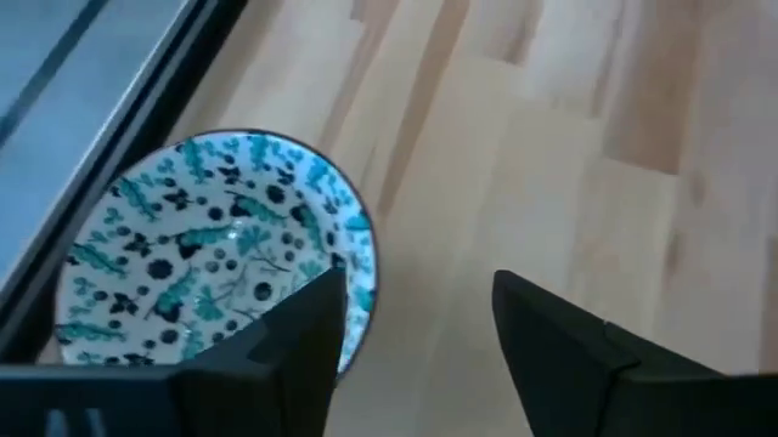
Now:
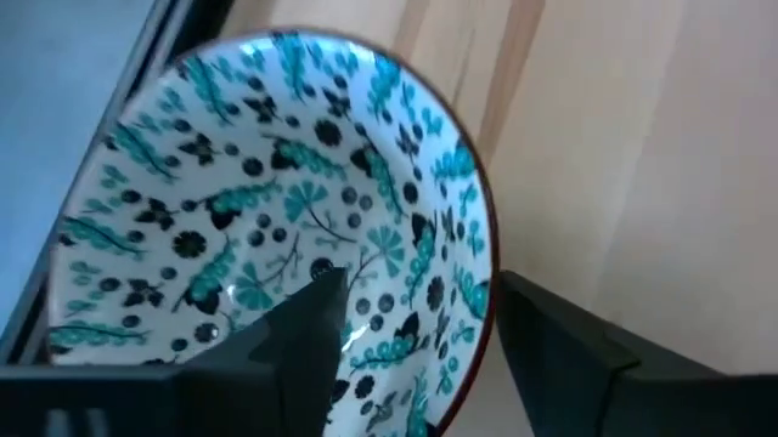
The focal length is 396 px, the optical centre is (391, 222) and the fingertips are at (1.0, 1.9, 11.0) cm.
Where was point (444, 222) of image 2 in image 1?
[352, 259]
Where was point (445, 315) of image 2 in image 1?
[349, 313]
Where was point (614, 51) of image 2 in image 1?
[464, 155]
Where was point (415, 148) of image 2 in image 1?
[335, 211]
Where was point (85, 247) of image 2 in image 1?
[86, 266]
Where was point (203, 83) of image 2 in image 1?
[191, 155]
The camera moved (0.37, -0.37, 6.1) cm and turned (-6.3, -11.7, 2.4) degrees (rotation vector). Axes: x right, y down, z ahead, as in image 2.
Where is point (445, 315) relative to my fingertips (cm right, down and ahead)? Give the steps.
In image 1: (349, 313)
Lens distortion: small
With the camera's turn undone = (349, 313) rotated by (6.3, 11.7, -2.4) degrees = (433, 268)
Parallax in y = 268 - 315 = -47 px
Pixels from centre = 268 - 222 = 46 px
Depth = (focal length * move down - pixels from centre * move ahead) / parallax = (396 * (-0.37) - 46 * 6.1) / (-47) = (-146.52 - 280.6) / (-47) = -427.12 / (-47) = 9.1 cm
Right of the camera = (x - centre x) * depth / focal length = (445 - 391) * 9.1 / 396 = 1.2 cm
Down from the camera = (y - centre y) * depth / focal length = (315 - 222) * 9.1 / 396 = 2.1 cm
From the fingertips = (right, down, depth) - fingertips = (1.2, 2.1, 9.1) - (1.0, 1.9, 11.0) = (0.2, 0.2, -1.9) cm
Would the fingertips close on that exact spot? yes
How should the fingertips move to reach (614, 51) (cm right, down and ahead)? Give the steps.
In image 1: (464, 155)
Lens distortion: small
With the camera's turn undone = (464, 155) rotated by (6.3, 11.7, -2.4) degrees = (551, 98)
Parallax in x = 551 - 614 = -63 px
Pixels from centre = 551 - 391 = 160 px
Depth = (focal length * move right - pixels from centre * move ahead) / parallax = (396 * 0.37 - 160 * 6.1) / (-63) = (146.52 - 976) / (-63) = -829.48 / (-63) = 13.2 cm
Right of the camera = (x - centre x) * depth / focal length = (614 - 391) * 13.2 / 396 = 7.4 cm
Down from the camera = (y - centre y) * depth / focal length = (51 - 222) * 13.2 / 396 = -5.7 cm
From the fingertips = (right, down, depth) - fingertips = (7.4, -5.7, 13.2) - (1.0, 1.9, 11.0) = (6.4, -7.6, 2.2) cm
Would the fingertips close on that exact spot? no
